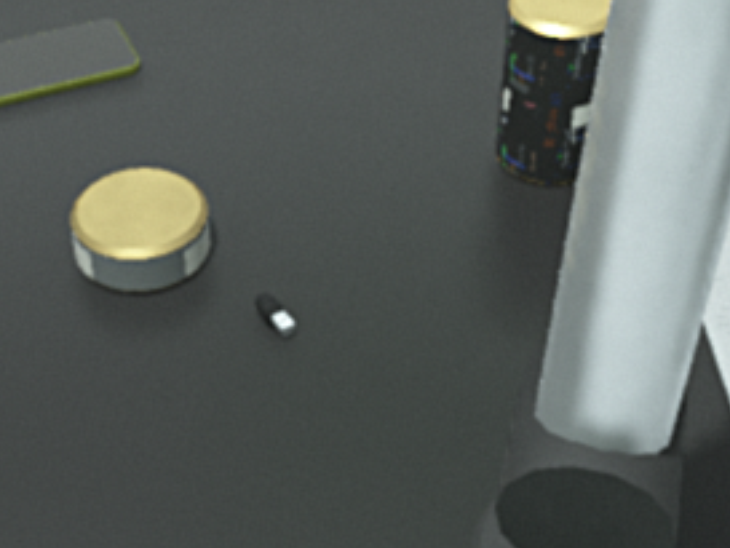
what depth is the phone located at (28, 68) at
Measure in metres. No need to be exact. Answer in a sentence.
The picture puts the phone located at (28, 68) at a depth of 1.02m.
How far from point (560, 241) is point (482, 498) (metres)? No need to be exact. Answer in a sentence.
The vector from point (482, 498) to point (560, 241) has a length of 0.21m.
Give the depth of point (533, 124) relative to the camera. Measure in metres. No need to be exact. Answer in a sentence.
From where the picture was taken, point (533, 124) is about 0.91m away.
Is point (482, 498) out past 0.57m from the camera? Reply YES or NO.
YES
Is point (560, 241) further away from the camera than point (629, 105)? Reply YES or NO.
YES
